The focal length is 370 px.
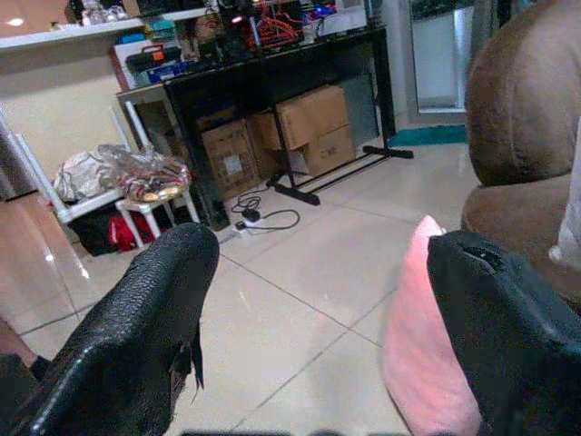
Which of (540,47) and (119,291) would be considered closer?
(119,291)

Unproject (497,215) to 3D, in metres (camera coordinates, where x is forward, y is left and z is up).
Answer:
(0.633, -0.346, 0.000)

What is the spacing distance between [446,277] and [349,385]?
835mm

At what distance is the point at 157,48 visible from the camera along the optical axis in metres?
1.811

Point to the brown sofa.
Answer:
(522, 154)

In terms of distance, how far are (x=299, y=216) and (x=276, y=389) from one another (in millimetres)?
863

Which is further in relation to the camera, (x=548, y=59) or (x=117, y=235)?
(x=117, y=235)

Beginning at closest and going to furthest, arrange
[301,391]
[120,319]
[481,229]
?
1. [120,319]
2. [481,229]
3. [301,391]

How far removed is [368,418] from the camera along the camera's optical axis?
0.754m

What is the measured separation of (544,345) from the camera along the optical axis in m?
0.060

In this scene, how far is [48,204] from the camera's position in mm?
1661

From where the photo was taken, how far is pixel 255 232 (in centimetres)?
157.1

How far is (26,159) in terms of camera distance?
1528mm

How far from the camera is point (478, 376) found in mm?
74

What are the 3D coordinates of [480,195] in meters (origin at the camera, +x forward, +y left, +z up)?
(0.719, -0.361, 0.039)

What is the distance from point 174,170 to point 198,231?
1.526m

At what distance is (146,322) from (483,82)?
2.567ft

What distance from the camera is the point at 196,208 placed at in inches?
66.62
